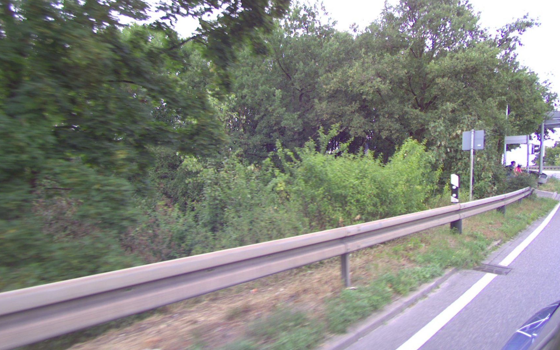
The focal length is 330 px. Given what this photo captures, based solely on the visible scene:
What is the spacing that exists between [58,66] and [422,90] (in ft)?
52.0

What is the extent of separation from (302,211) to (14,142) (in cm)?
582

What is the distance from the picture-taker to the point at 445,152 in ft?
39.2

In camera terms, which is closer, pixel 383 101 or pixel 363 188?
pixel 363 188

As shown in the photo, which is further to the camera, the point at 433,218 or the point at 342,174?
the point at 342,174

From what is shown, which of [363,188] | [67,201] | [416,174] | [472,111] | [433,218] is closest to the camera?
[433,218]

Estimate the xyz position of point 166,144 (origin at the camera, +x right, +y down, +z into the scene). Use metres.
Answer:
(-2.18, -0.57, 6.15)

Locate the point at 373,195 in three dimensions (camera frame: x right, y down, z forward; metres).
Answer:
(2.43, 0.52, 8.60)

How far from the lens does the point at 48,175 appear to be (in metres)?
4.17

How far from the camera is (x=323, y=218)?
8017 mm

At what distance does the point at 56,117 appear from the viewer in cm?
422

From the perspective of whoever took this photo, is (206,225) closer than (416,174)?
No

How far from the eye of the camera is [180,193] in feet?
74.1

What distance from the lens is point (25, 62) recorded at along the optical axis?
399 centimetres

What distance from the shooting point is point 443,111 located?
1331cm

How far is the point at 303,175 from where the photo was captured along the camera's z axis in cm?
855

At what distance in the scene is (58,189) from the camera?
1682 centimetres

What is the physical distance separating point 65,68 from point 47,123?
818 mm

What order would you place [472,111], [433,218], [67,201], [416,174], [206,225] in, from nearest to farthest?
[433,218] → [416,174] → [206,225] → [472,111] → [67,201]

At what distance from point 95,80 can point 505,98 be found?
16.5 metres

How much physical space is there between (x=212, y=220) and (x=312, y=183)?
15.4 feet

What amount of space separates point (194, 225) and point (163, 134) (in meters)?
4.82

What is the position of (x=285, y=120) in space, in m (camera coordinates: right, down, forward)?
(0.24, -2.43, 15.27)
